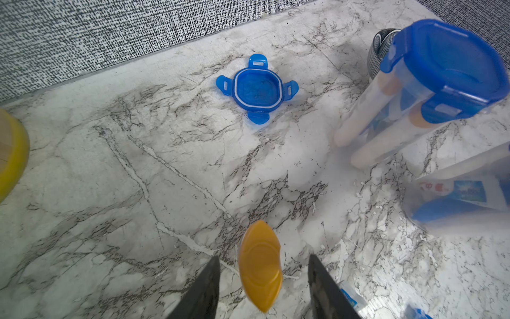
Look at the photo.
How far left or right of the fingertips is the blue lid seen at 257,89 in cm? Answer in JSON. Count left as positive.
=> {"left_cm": 0.4}
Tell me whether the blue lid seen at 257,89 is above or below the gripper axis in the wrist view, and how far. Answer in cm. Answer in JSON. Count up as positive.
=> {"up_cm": 5.7}
